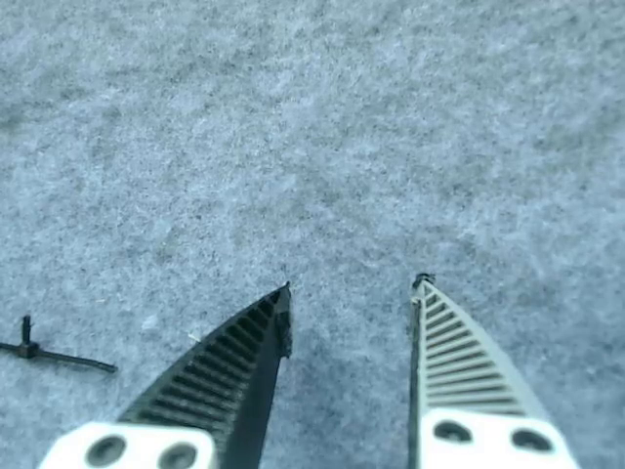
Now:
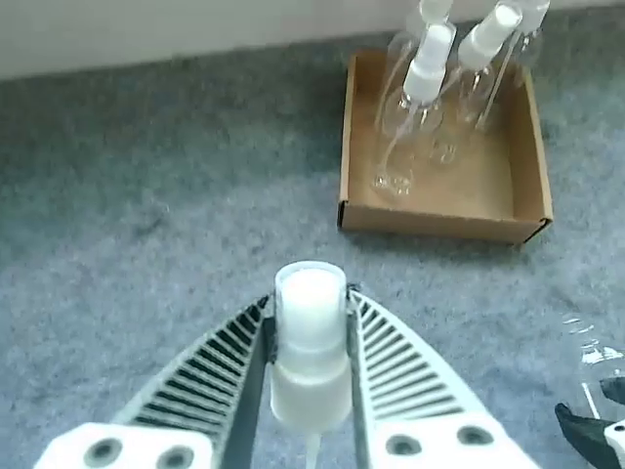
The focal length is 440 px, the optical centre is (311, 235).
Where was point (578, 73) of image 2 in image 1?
out of view
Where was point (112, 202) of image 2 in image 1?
out of view
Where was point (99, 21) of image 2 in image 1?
out of view
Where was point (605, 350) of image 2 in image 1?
out of view
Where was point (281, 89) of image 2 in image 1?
out of view
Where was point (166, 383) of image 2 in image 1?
on the gripper
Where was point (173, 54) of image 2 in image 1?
out of view
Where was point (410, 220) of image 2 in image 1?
out of view
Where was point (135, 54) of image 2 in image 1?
out of view
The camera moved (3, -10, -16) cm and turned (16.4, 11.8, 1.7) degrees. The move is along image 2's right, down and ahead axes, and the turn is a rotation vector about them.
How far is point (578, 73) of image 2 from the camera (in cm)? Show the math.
Match in image 1: out of view, so can't triangulate
Depth: about 41.2 cm
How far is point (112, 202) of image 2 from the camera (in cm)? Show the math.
Match in image 1: out of view, so can't triangulate
Depth: about 37.3 cm
